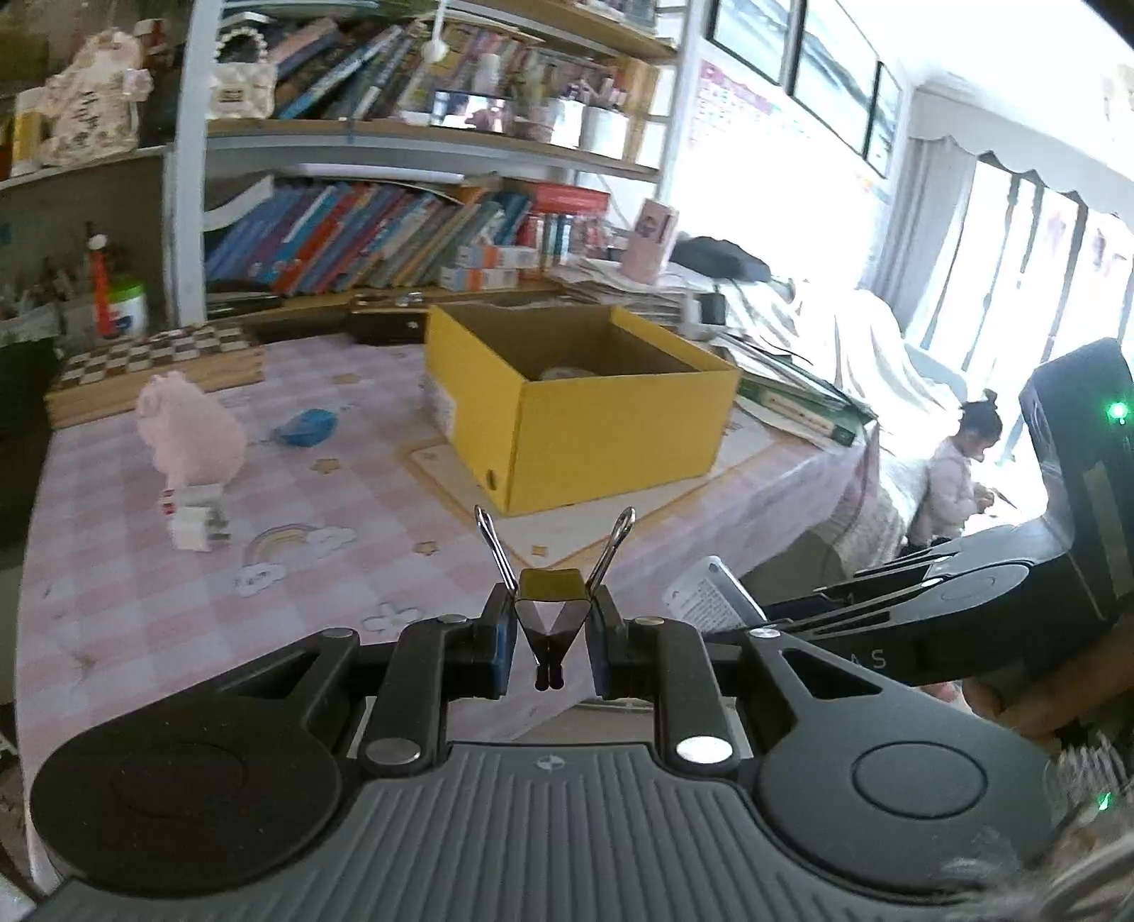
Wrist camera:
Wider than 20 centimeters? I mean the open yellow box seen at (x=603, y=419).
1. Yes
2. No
1
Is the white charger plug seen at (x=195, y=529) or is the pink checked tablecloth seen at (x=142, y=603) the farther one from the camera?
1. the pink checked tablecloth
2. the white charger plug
2
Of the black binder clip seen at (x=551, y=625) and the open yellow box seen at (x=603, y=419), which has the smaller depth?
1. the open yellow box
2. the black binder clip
2
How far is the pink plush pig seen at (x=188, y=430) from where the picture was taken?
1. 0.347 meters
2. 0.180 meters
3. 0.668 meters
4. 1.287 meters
1
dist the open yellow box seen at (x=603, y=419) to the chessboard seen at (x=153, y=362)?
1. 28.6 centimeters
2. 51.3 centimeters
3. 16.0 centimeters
2
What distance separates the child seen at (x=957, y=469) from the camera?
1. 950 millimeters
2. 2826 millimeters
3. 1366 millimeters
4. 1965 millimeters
3
